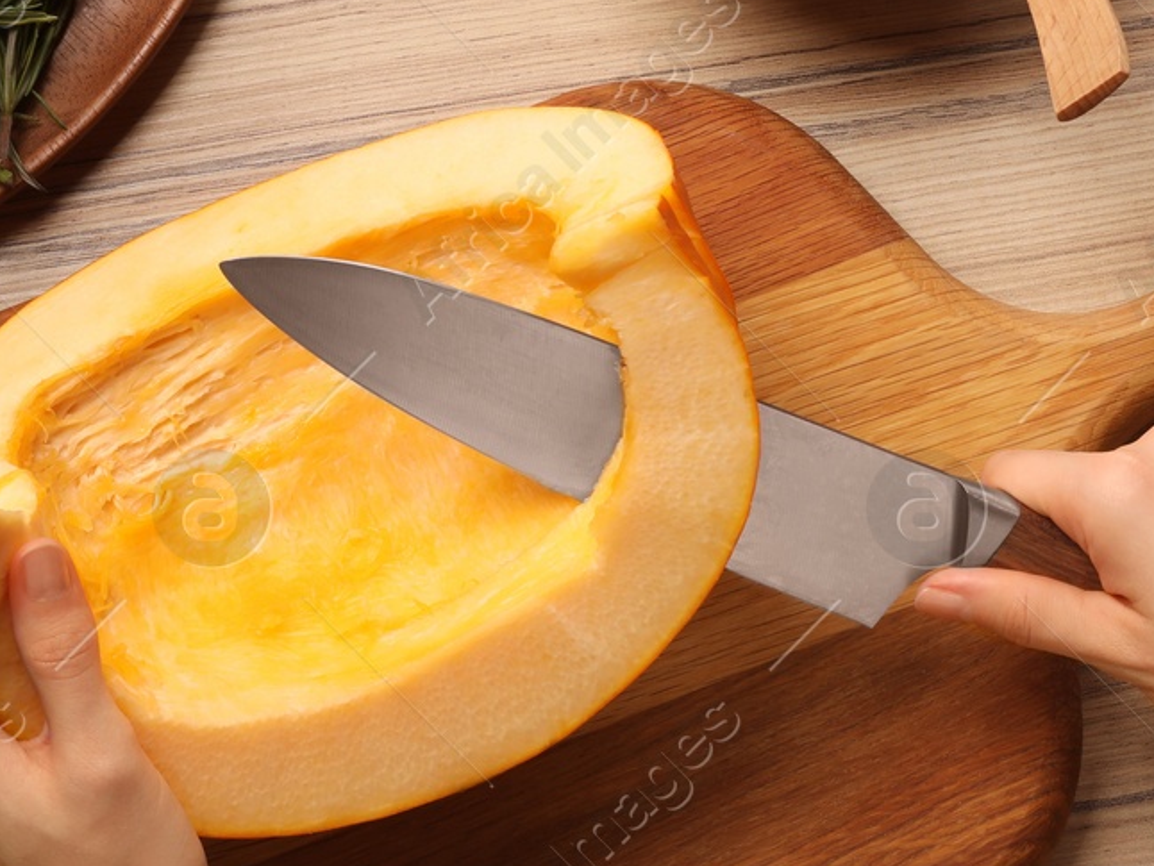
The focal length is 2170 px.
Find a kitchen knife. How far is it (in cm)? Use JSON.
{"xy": [574, 434], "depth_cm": 48.2}
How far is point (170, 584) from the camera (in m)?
0.484
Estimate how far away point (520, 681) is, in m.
0.461
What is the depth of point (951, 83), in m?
0.574
